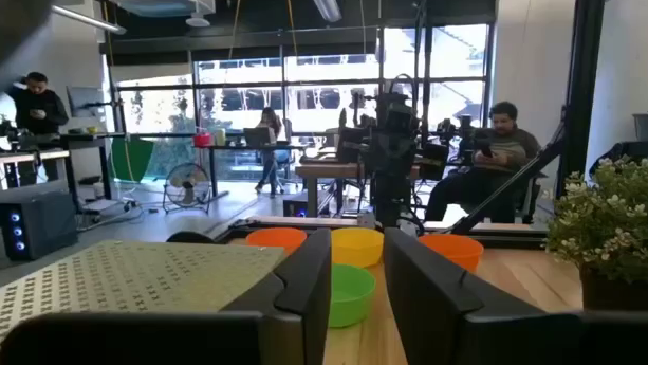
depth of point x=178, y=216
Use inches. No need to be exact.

That's 150 inches.

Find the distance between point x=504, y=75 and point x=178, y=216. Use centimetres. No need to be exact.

Somewhere around 393 centimetres.

